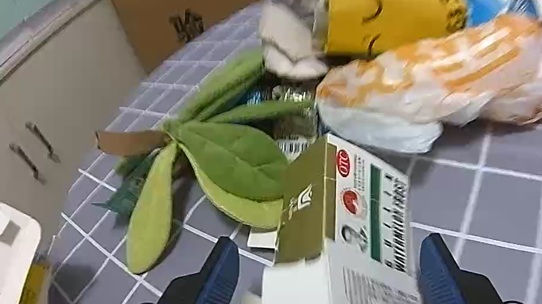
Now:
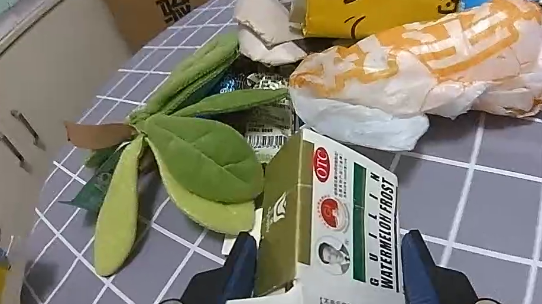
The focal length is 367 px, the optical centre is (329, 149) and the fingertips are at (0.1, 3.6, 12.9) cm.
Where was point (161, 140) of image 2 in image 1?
[196, 145]
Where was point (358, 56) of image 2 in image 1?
[377, 70]
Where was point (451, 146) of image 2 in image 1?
[460, 151]
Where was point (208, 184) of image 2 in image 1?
[242, 183]
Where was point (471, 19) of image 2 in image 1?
[477, 35]
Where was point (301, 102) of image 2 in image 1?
[326, 111]
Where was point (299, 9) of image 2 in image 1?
[321, 27]
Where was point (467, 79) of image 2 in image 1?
[474, 90]
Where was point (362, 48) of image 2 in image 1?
[381, 63]
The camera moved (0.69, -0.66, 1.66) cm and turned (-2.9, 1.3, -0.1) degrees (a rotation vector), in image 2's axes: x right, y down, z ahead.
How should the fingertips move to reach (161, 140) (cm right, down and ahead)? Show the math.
Same point in image 1: (196, 145)
Lens distortion: too large to triangulate
Depth ≈ 15.1 cm
Right of the camera ≈ -7.5 cm
Down from the camera ≈ -0.4 cm
From the fingertips = (right, down, depth) - fingertips = (-7.5, -0.4, 15.1) - (0.1, 3.6, 12.9) = (-7.6, -4.0, 2.2) cm
Would closing now pinch that exact spot? no
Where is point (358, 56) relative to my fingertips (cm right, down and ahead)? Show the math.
Same point in image 1: (377, 70)
Lens distortion: too large to triangulate
Depth ≈ 14.6 cm
Right of the camera = (x - centre x) · depth / focal length = (358 - 329) · 14.6 / 367 = 1.2 cm
Down from the camera = (y - centre y) · depth / focal length = (56 - 149) · 14.6 / 367 = -3.7 cm
From the fingertips = (right, down, depth) - fingertips = (1.2, -3.7, 14.6) - (0.1, 3.6, 12.9) = (1.1, -7.3, 1.7) cm
Would closing now pinch that exact spot? no
